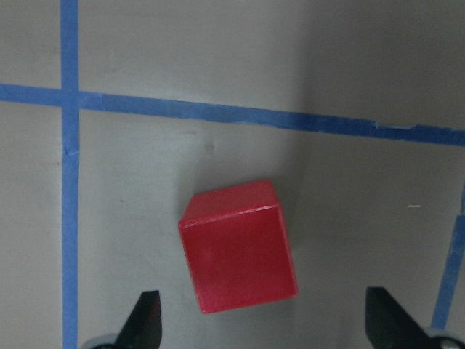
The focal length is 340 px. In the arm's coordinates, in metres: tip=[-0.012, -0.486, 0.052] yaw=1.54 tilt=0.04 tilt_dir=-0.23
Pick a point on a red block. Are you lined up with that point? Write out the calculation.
Red block: at (239, 248)
Spot straight below the gripper: (260, 295)
Error right in the picture ~ -0.010 m
Error up in the picture ~ 0.025 m
Picture right, in the arm's axes = (cos(yaw), sin(yaw)) = (cos(1.54), sin(1.54)) = (0.031, 1.000)
Picture up, in the arm's axes = (-sin(yaw), cos(yaw)) = (-1.000, 0.031)
Move = error right * picture right + error up * picture up = -0.010 * (0.031, 1.000) + 0.025 * (-1.000, 0.031) = (-0.025, -0.009) m
New position = tip + move = (-0.012, -0.486) + (-0.025, -0.009) = (-0.037, -0.495) m
Length of the move = sqrt((-0.025)**2 + (-0.009)**2) = 0.027 m
Lined up (within 0.02 m)? 0.027 >= 0.02, so no
